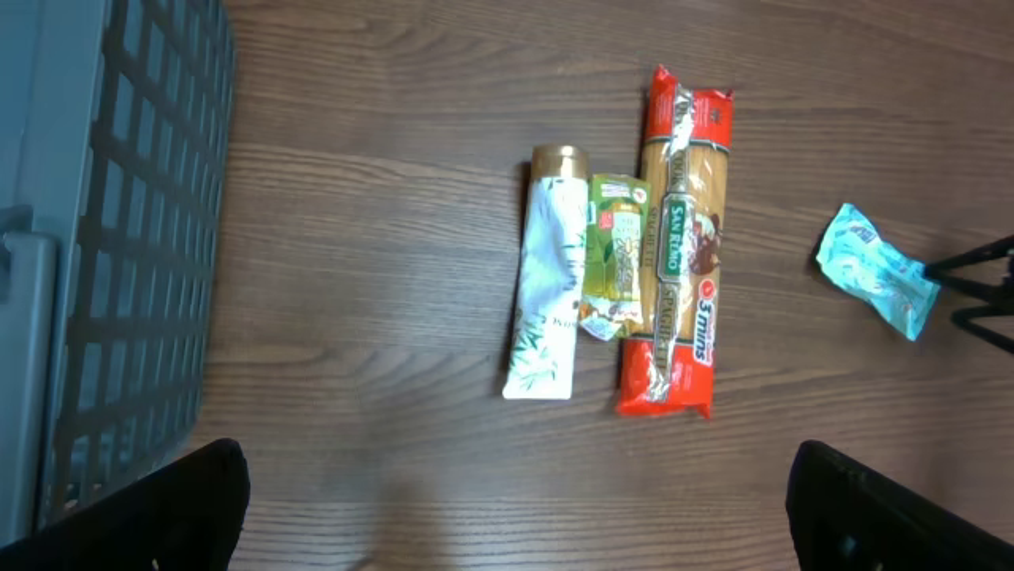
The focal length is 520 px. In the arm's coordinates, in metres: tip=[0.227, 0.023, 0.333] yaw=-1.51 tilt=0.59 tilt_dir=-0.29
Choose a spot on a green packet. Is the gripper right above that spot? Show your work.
Green packet: at (610, 316)
Where the gripper would land: (413, 364)
Error right in the image ≈ 0.158 m
Error up in the image ≈ 0.041 m
Image right, in the arm's axes = (cos(yaw), sin(yaw)) = (cos(-1.51), sin(-1.51)) = (0.061, -0.998)
Image up, in the arm's axes = (-sin(yaw), cos(yaw)) = (0.998, 0.061)
Move = error right × image right + error up × image up = 0.158 × (0.061, -0.998) + 0.041 × (0.998, 0.061) = (0.051, -0.155) m
Target = tip + move = (0.227, 0.023) + (0.051, -0.155) = (0.278, -0.132) m
Length of the move = √(0.051² + (-0.155)²) = 0.163 m
Lined up (within 0.02 m)? 0.163 ≥ 0.02, so no
